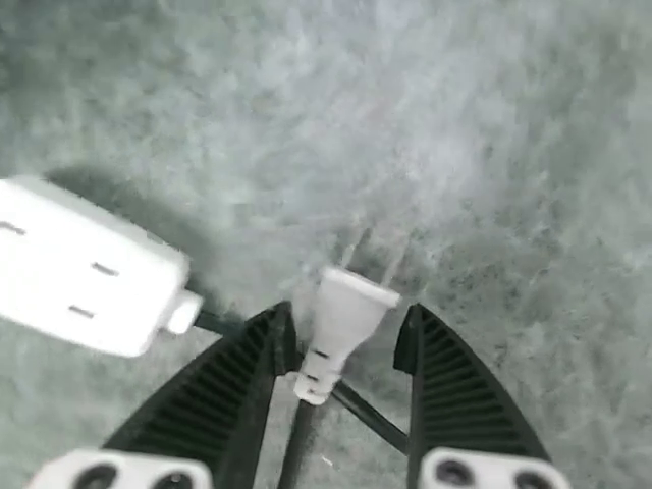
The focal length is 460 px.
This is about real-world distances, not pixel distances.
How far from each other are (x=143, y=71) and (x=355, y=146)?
0.062 metres

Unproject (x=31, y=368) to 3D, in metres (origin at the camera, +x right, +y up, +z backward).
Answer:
(-0.089, -0.036, -0.135)

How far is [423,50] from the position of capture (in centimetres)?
13.2

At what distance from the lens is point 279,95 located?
13.0 centimetres

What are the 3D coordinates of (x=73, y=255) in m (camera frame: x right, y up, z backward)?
(-0.064, -0.003, -0.113)

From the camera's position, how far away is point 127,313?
117mm

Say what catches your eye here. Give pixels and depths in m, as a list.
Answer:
- white two-prong plug (345, 293): 0.126 m
- white outlet block (87, 267): 0.114 m
- grey carpet (489, 122): 0.137 m

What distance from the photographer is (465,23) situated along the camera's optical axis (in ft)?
0.434

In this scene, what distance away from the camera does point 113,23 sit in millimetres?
124

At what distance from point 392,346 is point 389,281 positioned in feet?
0.068

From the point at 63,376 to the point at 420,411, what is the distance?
107 mm

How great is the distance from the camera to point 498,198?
140 millimetres

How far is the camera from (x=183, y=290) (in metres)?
0.130

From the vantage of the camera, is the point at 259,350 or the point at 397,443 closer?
the point at 259,350

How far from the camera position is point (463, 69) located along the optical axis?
0.134 metres

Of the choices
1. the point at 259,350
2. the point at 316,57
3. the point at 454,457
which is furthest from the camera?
the point at 316,57

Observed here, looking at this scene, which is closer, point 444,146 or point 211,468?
point 211,468

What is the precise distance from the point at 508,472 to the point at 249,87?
0.111 meters
